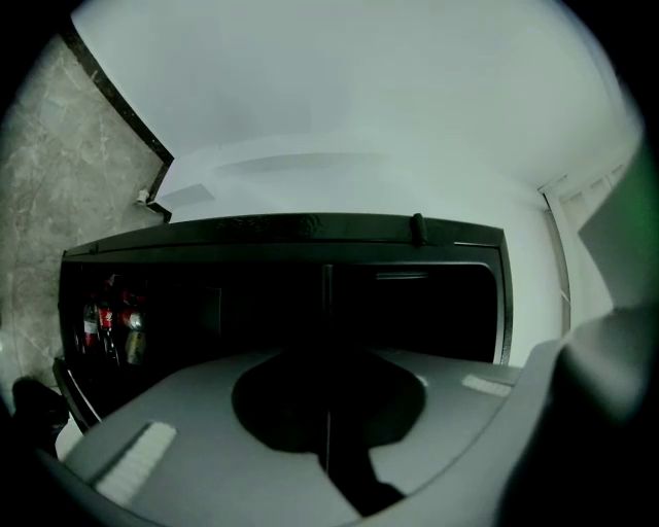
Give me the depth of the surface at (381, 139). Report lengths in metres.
0.548 metres
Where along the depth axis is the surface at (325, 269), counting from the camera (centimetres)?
10.9 centimetres
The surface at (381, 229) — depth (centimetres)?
9.5 centimetres
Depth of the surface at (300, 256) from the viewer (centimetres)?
10.9 centimetres
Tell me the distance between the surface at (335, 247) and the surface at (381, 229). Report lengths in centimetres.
3.4 centimetres
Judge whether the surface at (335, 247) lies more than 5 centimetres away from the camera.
yep
